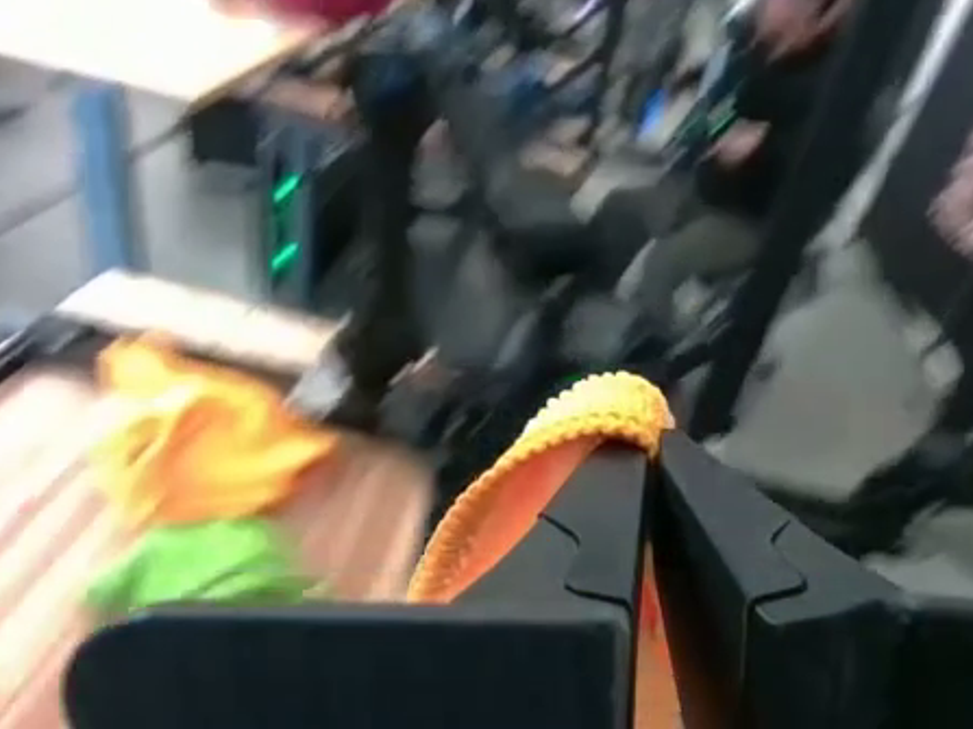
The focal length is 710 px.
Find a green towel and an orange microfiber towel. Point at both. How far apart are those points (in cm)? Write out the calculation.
Green towel: at (216, 562), depth ~ 57.2 cm
Orange microfiber towel: at (201, 458), depth ~ 66.8 cm
Gap in the image plane ~ 9.5 cm
Depth gap = 66.8 - 57.2 = 9.6 cm
Distance = sqrt(gap in the image plane**2 + depth gap**2) = sqrt(9.5**2 + 9.6**2) = 13.5 cm
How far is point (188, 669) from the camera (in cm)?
3.4
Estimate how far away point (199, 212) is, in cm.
282.3
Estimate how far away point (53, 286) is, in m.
2.266
